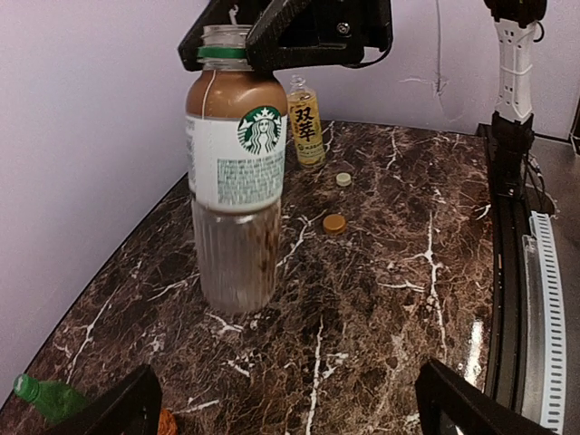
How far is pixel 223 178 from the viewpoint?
0.144 m

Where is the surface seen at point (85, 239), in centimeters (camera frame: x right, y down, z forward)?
(-41.6, 4.5, 56.7)

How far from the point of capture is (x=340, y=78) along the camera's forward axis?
0.825 meters

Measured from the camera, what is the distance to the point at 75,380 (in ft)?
1.295

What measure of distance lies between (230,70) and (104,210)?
1.972 feet

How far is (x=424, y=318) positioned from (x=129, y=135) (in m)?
0.679

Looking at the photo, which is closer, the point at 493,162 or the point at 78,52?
the point at 78,52

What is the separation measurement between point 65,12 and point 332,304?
72.1 centimetres

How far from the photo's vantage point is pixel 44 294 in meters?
0.485

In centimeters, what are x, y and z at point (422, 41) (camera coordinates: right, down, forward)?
(35.5, -44.9, 64.4)

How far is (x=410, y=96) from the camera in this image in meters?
0.765

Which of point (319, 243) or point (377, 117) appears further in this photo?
point (377, 117)

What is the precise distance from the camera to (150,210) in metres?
0.725

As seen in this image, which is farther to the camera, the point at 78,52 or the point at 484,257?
the point at 78,52

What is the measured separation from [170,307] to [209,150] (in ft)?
1.361

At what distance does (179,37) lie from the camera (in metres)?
0.691

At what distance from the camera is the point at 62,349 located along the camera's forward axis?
0.443 m
